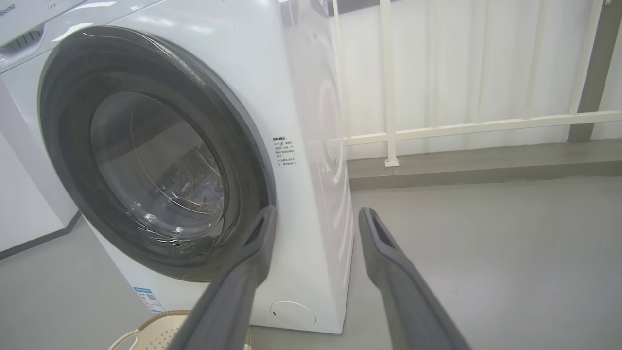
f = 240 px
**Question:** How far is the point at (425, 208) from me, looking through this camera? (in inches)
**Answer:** About 38.7 inches.

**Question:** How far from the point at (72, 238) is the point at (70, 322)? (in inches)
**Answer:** About 32.6 inches.

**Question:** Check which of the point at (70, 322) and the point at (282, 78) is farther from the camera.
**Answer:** The point at (70, 322).

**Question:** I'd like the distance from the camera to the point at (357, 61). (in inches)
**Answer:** About 44.6 inches.

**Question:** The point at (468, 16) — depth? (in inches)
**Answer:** About 38.0 inches.

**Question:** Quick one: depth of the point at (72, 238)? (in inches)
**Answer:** About 53.0 inches.

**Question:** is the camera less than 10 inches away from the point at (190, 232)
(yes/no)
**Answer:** No.

